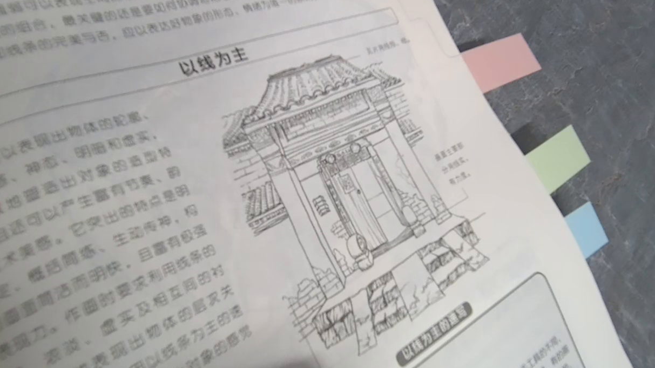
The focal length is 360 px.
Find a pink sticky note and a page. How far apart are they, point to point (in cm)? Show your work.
Pink sticky note: pixel (500, 62), depth ≈ 16.0 cm
Page: pixel (216, 202), depth ≈ 10.3 cm
Gap across the image ≈ 12.3 cm
Depth gap = 16.0 − 10.3 = 5.7 cm
Straight-line distance = √(gap across the image² + depth gap²) = √(12.3² + 5.7²) = 13.6 cm
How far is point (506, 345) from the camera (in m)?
0.127
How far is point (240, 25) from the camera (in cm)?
12.1
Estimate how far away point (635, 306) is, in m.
0.175
